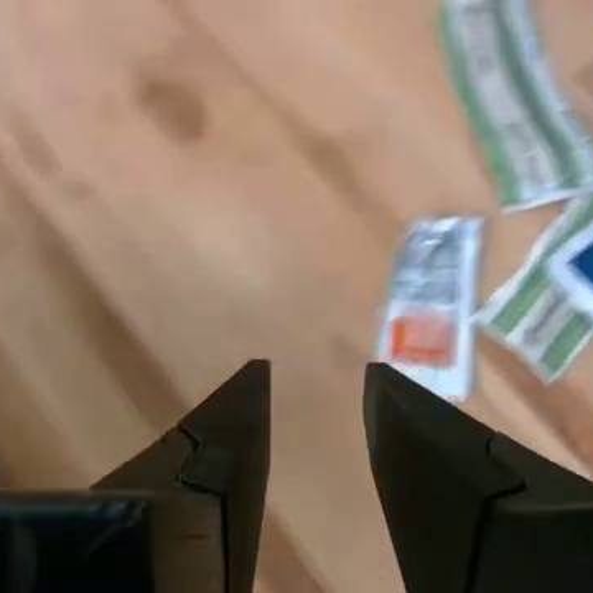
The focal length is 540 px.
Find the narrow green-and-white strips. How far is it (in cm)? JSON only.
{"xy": [508, 91], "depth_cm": 19.7}
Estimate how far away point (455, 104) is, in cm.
19.9
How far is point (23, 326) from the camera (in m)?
0.199
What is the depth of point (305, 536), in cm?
17.6
